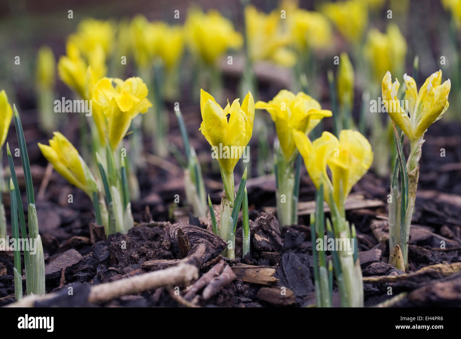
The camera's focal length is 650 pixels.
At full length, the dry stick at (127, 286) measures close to 95 mm.
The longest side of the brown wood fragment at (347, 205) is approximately 83 mm.
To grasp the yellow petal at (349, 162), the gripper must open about 20 mm.
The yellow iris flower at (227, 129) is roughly 28 mm across.
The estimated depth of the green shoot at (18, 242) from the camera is 349 mm.
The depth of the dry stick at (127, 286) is 320 mm.
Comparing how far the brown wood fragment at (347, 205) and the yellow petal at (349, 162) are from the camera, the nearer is the yellow petal.
